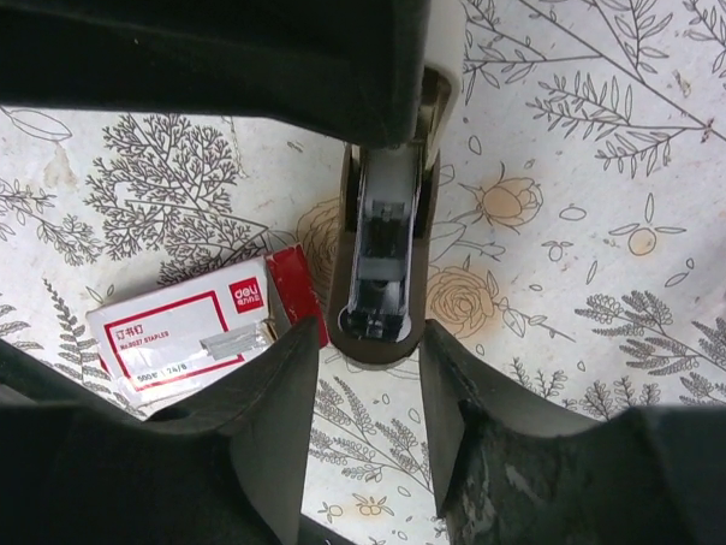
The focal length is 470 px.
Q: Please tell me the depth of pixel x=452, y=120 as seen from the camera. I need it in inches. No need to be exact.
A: 6 inches
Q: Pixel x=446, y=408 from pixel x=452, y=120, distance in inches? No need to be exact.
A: 4 inches
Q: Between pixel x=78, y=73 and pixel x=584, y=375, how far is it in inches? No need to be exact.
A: 7 inches
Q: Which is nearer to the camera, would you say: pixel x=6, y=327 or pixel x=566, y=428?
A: pixel x=566, y=428
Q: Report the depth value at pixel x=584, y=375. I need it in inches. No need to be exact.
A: 7 inches
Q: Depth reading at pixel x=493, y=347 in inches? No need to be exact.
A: 7 inches
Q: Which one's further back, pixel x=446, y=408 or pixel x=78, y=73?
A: pixel x=446, y=408
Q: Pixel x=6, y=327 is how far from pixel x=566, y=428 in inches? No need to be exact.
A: 8 inches
